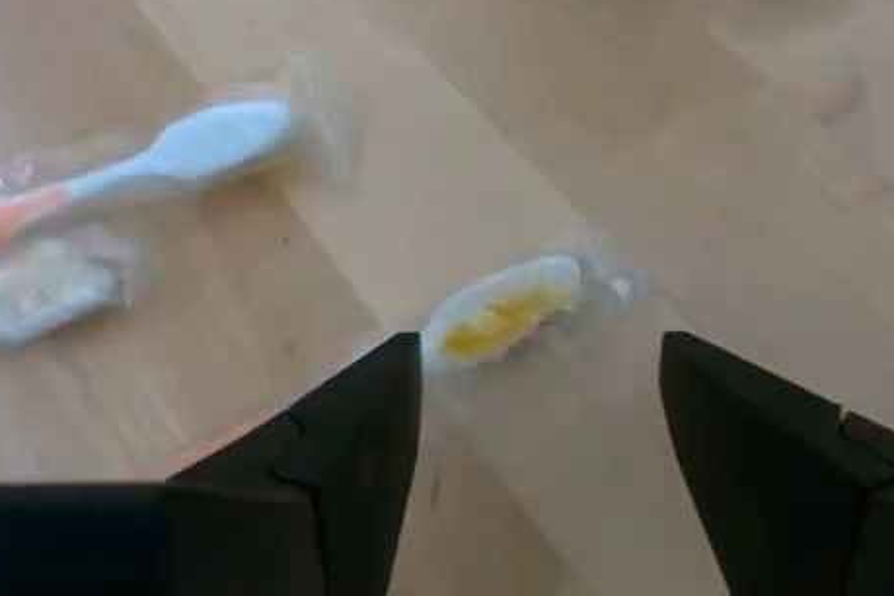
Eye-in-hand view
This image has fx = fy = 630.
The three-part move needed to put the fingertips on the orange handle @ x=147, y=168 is 9.5 centimeters to the left, 1.9 centimeters up and 6.0 centimeters forward.
